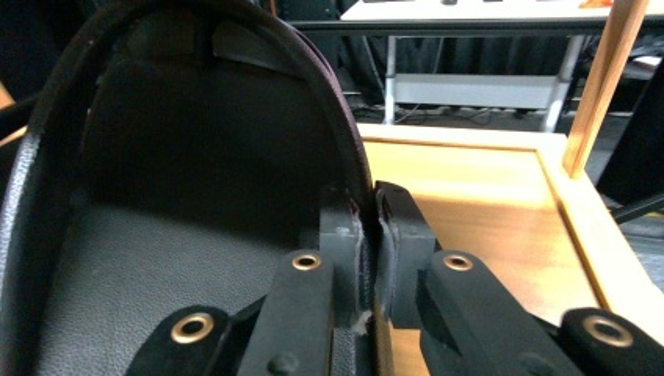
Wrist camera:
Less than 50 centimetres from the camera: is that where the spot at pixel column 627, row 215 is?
no
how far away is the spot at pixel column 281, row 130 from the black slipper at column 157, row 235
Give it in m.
about 0.066 metres
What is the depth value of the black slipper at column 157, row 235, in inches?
about 5.3 inches
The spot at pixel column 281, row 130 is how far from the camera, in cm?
about 14.5 centimetres
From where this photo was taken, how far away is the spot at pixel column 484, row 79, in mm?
about 1544 millimetres
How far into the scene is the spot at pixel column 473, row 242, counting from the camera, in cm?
about 16.8 centimetres
